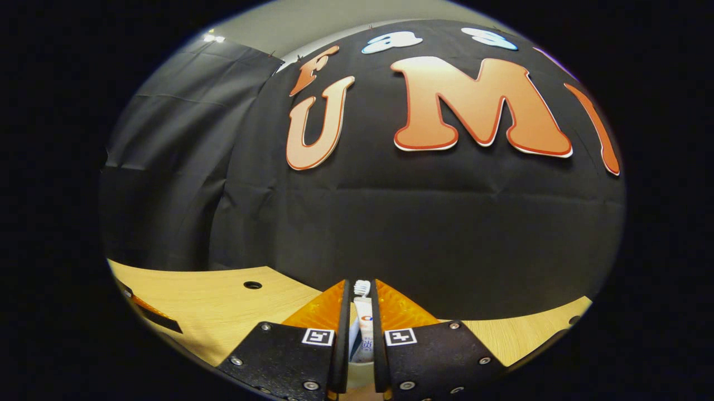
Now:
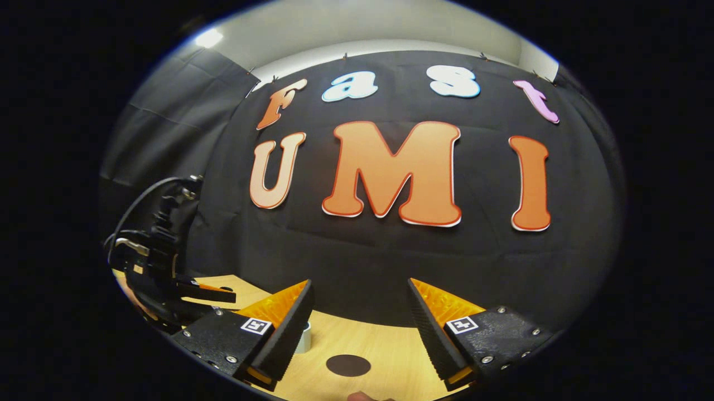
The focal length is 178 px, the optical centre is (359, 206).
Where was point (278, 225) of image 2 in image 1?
[325, 187]
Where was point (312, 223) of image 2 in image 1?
[377, 172]
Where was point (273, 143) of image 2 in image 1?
[313, 98]
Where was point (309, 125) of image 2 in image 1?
[355, 72]
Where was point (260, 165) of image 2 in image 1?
[297, 124]
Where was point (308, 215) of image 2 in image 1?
[370, 162]
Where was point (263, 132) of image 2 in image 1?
[298, 95]
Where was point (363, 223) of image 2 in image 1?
[460, 159]
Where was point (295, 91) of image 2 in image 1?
[328, 56]
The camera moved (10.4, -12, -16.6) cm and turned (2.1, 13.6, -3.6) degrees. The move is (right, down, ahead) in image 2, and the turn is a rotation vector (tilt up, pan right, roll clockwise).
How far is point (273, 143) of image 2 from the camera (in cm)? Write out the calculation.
In image 1: (313, 98)
Lens distortion: too large to triangulate
Estimated depth ≈ 61.8 cm
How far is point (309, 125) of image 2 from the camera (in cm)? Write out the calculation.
In image 1: (355, 72)
Lens distortion: too large to triangulate
Estimated depth ≈ 56.0 cm
